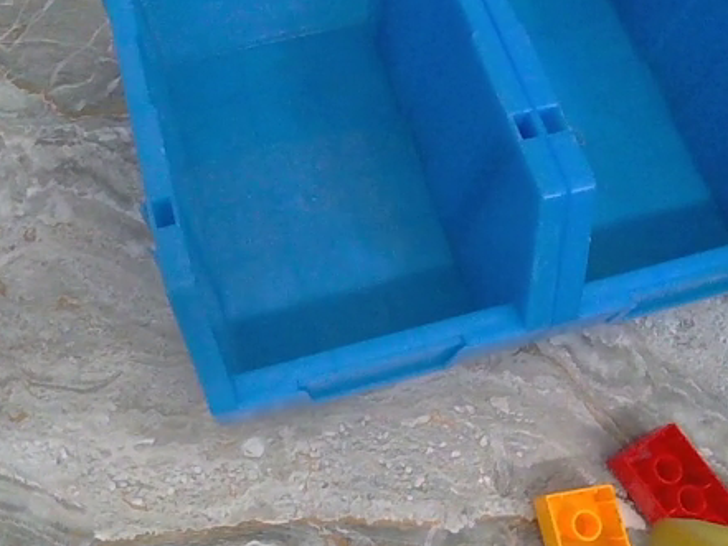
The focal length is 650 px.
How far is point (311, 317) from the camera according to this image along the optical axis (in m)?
0.337

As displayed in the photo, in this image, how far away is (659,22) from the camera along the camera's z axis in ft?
1.307

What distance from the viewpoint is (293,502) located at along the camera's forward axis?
30.4 centimetres

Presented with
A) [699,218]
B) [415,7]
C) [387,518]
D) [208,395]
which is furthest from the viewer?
[699,218]

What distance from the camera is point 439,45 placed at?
31.3cm

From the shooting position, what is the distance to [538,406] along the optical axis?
1.088 ft

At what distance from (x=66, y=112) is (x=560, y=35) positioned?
0.993 ft

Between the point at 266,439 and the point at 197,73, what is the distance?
220 millimetres

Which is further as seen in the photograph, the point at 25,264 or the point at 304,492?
the point at 25,264

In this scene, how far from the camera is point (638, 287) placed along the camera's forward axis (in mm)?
298

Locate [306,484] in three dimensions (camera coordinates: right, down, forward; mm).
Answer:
(-28, 103, 308)

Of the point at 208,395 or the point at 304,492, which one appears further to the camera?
the point at 304,492

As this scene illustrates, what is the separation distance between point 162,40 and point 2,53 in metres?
0.110

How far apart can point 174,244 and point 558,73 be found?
10.83 inches

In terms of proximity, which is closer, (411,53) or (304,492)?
(304,492)

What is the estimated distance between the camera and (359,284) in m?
0.346

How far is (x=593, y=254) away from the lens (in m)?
0.364

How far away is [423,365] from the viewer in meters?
0.297

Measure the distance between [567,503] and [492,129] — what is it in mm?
170

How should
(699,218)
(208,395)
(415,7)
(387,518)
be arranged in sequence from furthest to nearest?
(699,218), (415,7), (387,518), (208,395)

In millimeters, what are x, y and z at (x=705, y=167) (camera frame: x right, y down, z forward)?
(191, -59, 384)

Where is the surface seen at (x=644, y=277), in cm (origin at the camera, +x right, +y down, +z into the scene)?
(12.5, 0.3, 30.1)

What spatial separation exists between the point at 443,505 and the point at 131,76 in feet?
0.783
